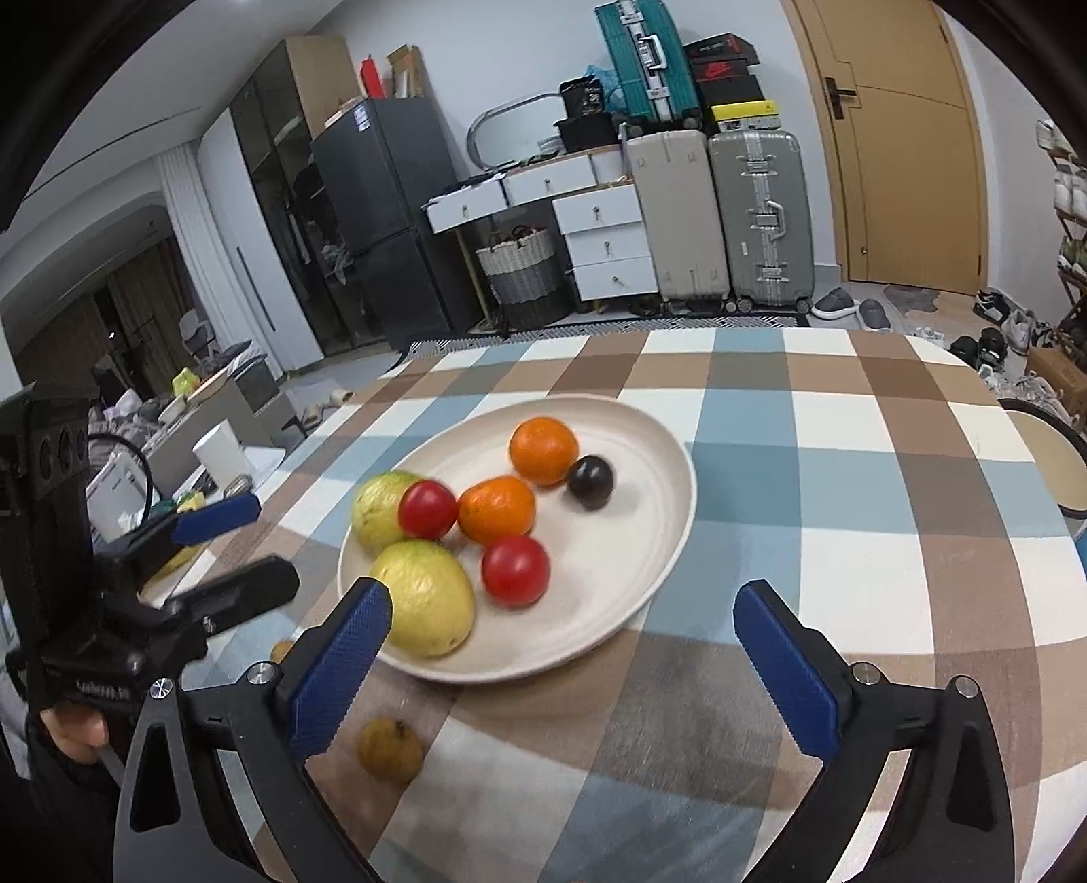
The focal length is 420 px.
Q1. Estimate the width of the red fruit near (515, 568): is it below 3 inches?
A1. Yep

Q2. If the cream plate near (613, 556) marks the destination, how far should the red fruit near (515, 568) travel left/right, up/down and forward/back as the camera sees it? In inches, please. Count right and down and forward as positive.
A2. 1.8, 0.0, 0.9

